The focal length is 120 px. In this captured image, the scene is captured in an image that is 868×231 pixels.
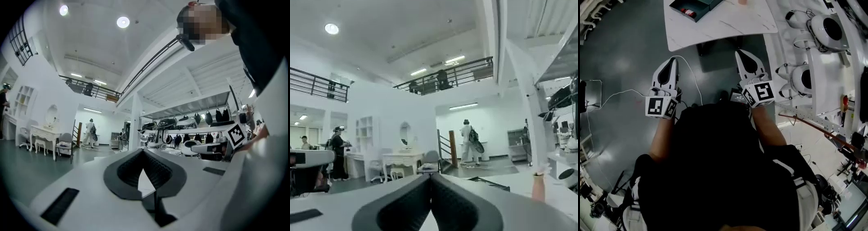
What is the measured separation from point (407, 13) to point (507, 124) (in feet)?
19.649

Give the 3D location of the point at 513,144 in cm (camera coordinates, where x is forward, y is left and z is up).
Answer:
(447.6, -322.2, -116.8)

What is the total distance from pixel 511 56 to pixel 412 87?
483.6 cm

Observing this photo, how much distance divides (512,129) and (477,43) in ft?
15.806

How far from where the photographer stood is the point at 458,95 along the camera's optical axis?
15.116 ft

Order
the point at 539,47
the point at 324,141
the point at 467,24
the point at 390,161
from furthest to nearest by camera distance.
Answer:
the point at 467,24 > the point at 324,141 > the point at 390,161 > the point at 539,47

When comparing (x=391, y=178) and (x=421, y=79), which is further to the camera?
(x=421, y=79)

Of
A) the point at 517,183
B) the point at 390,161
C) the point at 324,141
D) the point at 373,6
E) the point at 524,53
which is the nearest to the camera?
the point at 517,183

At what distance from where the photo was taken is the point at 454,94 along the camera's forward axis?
15.268 feet

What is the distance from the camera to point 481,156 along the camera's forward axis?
483.1 cm

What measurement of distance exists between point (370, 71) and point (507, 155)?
26.948 ft

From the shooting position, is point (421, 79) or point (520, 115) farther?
point (421, 79)

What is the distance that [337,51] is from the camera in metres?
4.852

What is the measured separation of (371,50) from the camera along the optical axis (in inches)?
221.82

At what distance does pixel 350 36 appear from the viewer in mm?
4381

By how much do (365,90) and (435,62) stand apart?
498.0 centimetres

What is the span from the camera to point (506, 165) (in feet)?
11.728

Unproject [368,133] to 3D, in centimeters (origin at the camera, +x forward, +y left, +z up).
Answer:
(369.9, 208.0, -58.7)

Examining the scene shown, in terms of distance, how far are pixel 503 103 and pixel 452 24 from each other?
4110 mm

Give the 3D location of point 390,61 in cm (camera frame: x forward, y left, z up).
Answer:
(692.1, 261.6, 322.0)

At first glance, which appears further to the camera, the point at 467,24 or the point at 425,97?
the point at 467,24

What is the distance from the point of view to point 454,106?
18.563 ft

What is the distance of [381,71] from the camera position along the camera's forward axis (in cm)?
720.9
